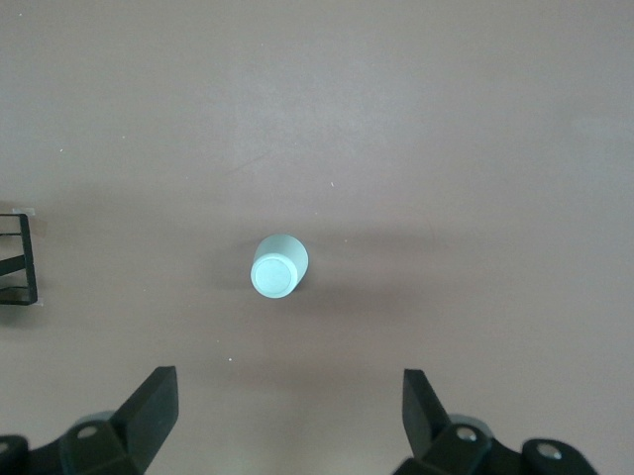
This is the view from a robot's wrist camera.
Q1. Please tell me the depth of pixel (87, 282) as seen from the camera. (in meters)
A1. ~0.549 m.

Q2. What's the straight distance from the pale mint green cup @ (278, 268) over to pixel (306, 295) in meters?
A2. ~0.109 m.

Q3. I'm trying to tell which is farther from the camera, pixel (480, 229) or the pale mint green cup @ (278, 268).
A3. Pixel (480, 229).

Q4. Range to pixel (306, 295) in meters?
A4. ~0.548 m.

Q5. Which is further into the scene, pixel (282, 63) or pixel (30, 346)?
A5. Pixel (30, 346).

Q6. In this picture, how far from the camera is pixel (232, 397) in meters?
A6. ~0.579 m.

